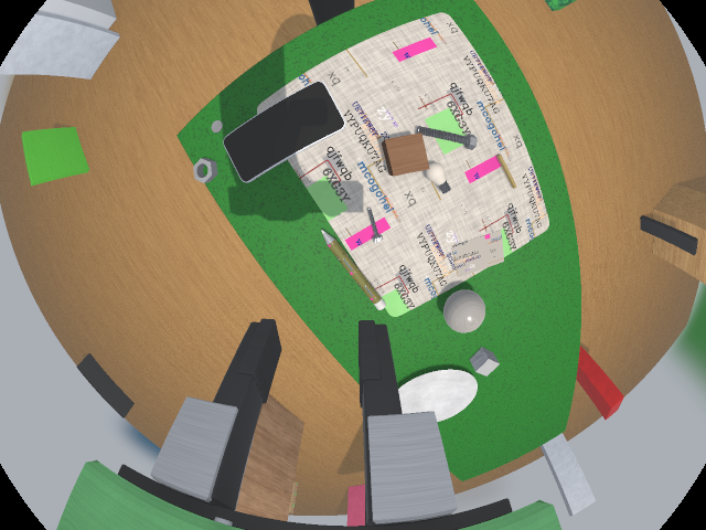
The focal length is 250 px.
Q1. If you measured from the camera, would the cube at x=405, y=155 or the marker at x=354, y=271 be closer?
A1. The cube, by the look of it.

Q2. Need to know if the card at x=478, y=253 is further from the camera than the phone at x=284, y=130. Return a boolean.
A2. true

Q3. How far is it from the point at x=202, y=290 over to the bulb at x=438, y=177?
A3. 1338 millimeters

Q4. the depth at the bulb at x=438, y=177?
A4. It's 288 millimeters away.

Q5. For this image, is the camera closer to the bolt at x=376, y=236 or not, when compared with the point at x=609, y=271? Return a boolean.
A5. true

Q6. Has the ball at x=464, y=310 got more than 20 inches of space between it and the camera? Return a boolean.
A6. false

